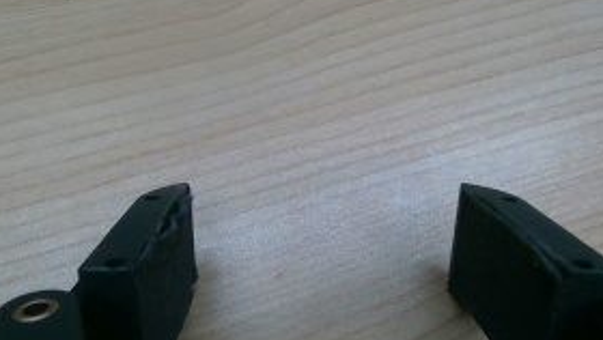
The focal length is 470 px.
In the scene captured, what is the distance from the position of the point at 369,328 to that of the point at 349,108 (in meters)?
0.061

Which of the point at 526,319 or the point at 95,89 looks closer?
the point at 526,319

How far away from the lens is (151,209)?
0.266ft

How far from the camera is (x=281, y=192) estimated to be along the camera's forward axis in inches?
4.63

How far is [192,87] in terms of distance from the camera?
0.446 ft

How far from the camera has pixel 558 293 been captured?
64 millimetres

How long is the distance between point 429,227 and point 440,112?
1.44 inches

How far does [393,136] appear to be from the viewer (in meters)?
0.128

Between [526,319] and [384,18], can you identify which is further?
[384,18]

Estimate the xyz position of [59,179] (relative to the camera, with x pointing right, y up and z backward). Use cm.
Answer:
(-6.2, -0.2, -11.7)

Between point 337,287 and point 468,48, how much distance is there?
0.292 ft

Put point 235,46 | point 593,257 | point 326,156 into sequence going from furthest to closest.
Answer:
point 235,46 > point 326,156 > point 593,257

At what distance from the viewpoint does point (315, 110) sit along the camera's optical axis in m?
0.133

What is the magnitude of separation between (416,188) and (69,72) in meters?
0.106

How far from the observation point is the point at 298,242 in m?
0.110

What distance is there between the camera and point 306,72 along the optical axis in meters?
0.141

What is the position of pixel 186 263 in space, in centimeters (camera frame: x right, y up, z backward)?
(-2.1, -1.7, -8.4)

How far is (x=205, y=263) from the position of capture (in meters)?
0.106

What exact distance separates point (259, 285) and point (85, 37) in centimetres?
9.9

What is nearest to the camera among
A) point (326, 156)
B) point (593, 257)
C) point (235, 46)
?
point (593, 257)

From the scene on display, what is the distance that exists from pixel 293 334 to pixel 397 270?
28mm

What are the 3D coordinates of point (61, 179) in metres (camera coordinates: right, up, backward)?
(-0.062, -0.002, -0.117)

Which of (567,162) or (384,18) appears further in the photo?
(384,18)
